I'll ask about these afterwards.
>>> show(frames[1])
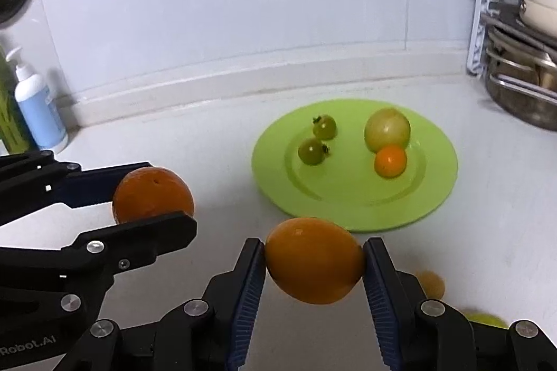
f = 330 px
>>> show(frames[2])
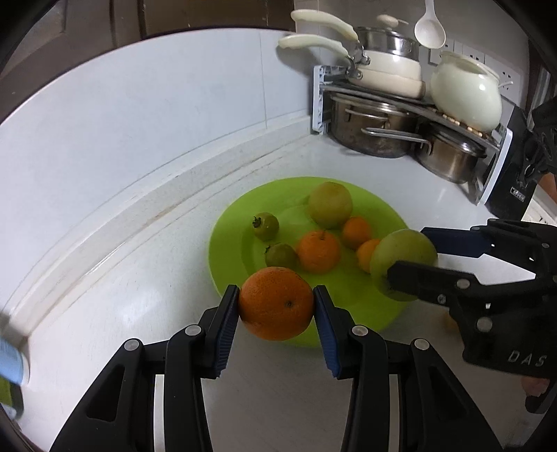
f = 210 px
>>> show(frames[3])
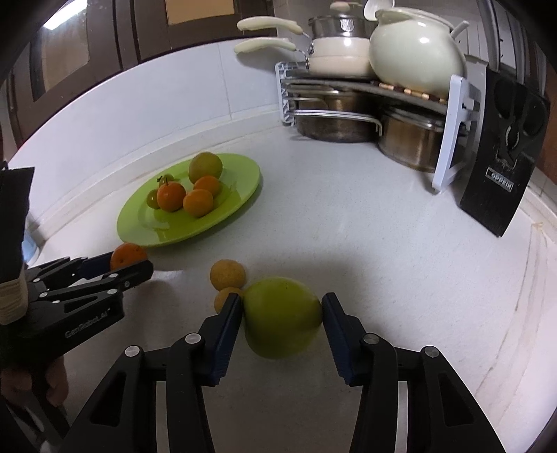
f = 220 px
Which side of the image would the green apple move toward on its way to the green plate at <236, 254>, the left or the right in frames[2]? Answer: Left
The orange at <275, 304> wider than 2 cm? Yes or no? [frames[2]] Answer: Yes
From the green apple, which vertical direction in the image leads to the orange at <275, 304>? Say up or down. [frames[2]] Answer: Down
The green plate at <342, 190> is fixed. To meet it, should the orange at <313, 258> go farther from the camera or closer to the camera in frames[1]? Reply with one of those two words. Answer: Farther
